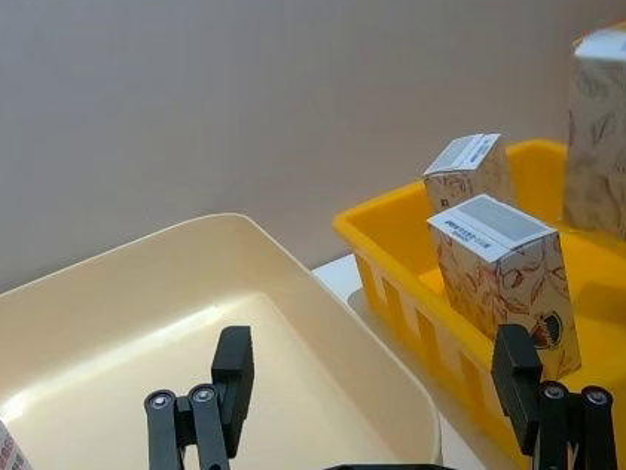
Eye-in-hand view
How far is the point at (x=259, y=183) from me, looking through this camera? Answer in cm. 48.2 centimeters
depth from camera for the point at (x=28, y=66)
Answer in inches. 16.1 inches
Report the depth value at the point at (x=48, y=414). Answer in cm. 42.4 centimeters
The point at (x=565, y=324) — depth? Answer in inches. 10.5 inches
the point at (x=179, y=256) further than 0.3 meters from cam Yes
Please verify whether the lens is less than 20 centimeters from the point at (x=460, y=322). No
